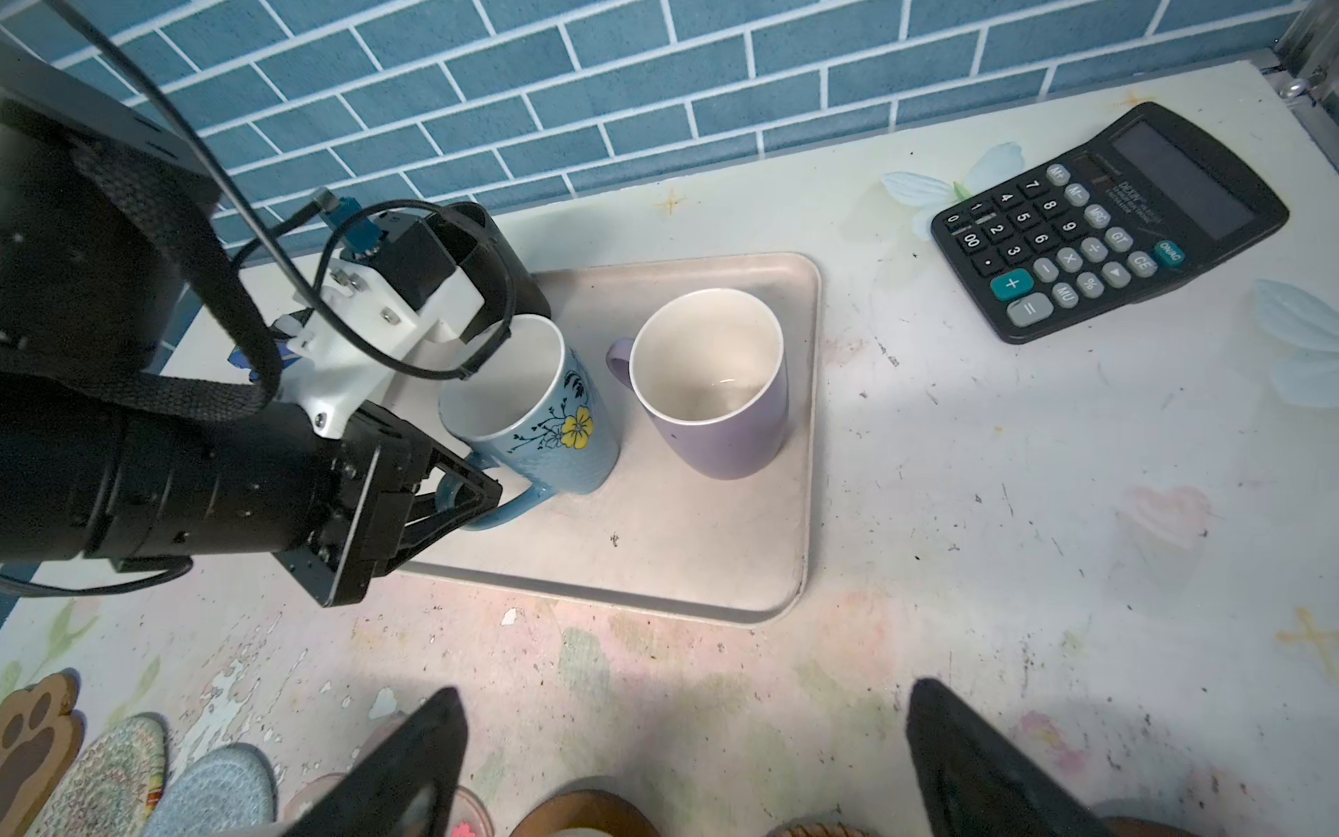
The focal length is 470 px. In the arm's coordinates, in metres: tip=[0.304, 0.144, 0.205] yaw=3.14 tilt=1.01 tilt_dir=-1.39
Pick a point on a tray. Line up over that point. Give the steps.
Tray: at (676, 542)
Going straight down, the gripper lands at: (779, 718)
Offset right in the picture: about -0.056 m
Offset up in the picture: about 0.095 m
Picture right, in the arm's axes = (cos(yaw), sin(yaw)) = (cos(3.14), sin(3.14)) = (-1.000, 0.002)
Picture up, in the arm's axes = (-sin(yaw), cos(yaw)) = (-0.002, -1.000)
Move = offset right * picture right + offset up * picture up = -0.056 * (-1.000, 0.002) + 0.095 * (-0.002, -1.000) = (0.056, -0.095) m
Target = tip + move = (0.304, 0.144) + (0.056, -0.095) = (0.360, 0.049) m
Length of the move = sqrt(0.056^2 + (-0.095)^2) = 0.110 m
Lined up already (within 0.02 m)? 0.110 >= 0.02, so no
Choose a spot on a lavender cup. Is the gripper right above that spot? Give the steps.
Lavender cup: at (704, 358)
Going straight down, the gripper lands at: (779, 718)
Offset right in the picture: about -0.024 m
Offset up in the picture: about 0.204 m
Picture right, in the arm's axes = (cos(yaw), sin(yaw)) = (cos(3.14), sin(3.14)) = (-1.000, 0.002)
Picture up, in the arm's axes = (-sin(yaw), cos(yaw)) = (-0.002, -1.000)
Move = offset right * picture right + offset up * picture up = -0.024 * (-1.000, 0.002) + 0.204 * (-0.002, -1.000) = (0.024, -0.204) m
Target = tip + move = (0.304, 0.144) + (0.024, -0.204) = (0.328, -0.060) m
Length of the move = sqrt(0.024^2 + (-0.204)^2) = 0.205 m
Lined up (within 0.02 m)? 0.205 >= 0.02, so no
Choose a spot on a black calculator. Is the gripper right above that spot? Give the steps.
Black calculator: at (1104, 228)
Going straight down, the gripper lands at: (779, 718)
Offset right in the picture: about 0.240 m
Offset up in the picture: about 0.256 m
Picture right, in the arm's axes = (cos(yaw), sin(yaw)) = (cos(3.14), sin(3.14)) = (-1.000, 0.002)
Picture up, in the arm's axes = (-sin(yaw), cos(yaw)) = (-0.002, -1.000)
Move = offset right * picture right + offset up * picture up = 0.240 * (-1.000, 0.002) + 0.256 * (-0.002, -1.000) = (-0.241, -0.256) m
Target = tip + move = (0.304, 0.144) + (-0.241, -0.256) = (0.063, -0.112) m
Length of the move = sqrt((-0.241)^2 + (-0.256)^2) = 0.352 m
Lined up (within 0.02 m)? 0.352 >= 0.02, so no
